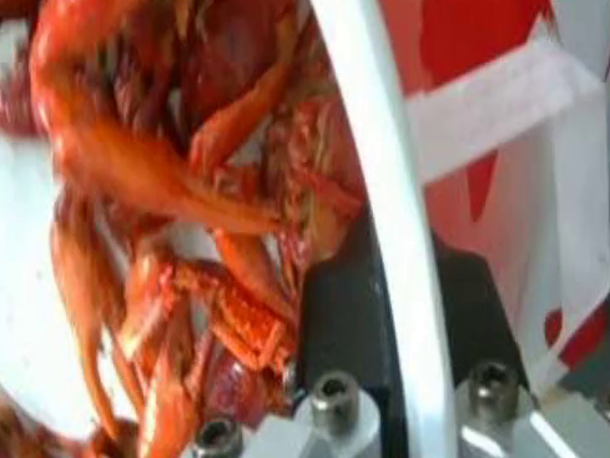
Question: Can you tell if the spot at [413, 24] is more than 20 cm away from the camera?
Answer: Yes.

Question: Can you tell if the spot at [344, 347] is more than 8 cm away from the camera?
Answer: Yes.

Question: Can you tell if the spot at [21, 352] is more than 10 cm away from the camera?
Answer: Yes.

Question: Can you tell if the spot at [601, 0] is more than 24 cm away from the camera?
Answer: Yes.

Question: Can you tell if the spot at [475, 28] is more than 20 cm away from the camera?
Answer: Yes.

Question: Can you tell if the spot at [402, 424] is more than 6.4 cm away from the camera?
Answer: Yes.

